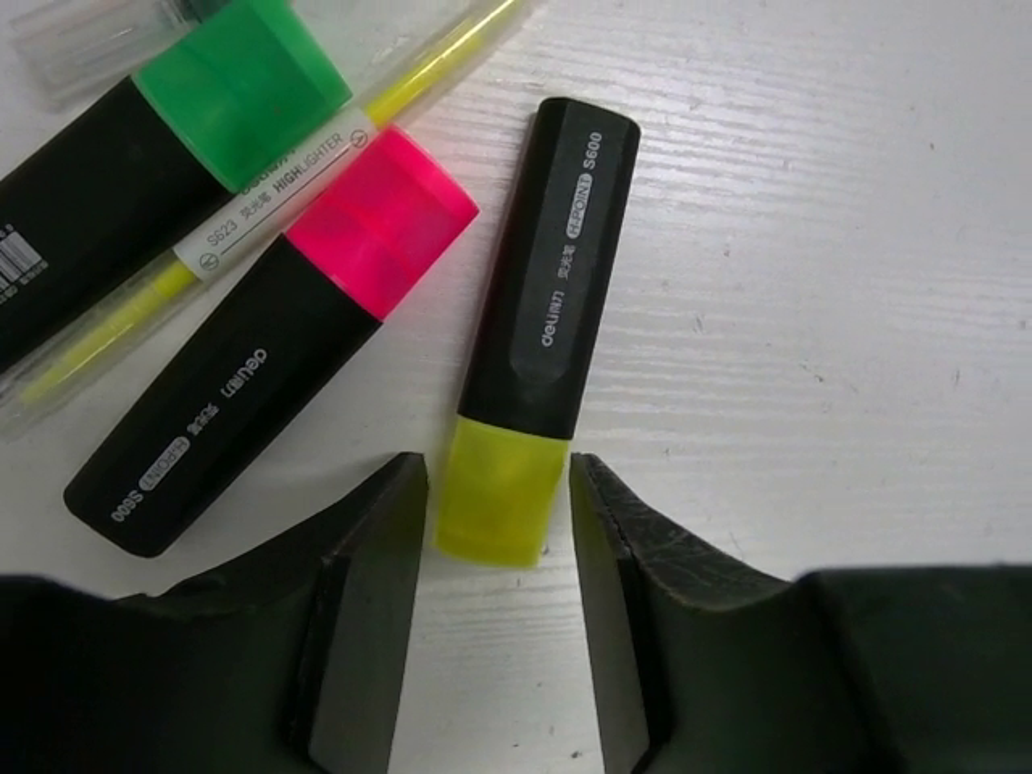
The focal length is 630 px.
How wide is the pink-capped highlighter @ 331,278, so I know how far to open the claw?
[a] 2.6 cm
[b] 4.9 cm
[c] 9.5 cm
a
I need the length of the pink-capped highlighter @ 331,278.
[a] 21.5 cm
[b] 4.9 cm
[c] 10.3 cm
c
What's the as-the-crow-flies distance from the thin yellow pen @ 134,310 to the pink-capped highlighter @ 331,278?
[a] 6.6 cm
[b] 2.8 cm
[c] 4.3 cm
c
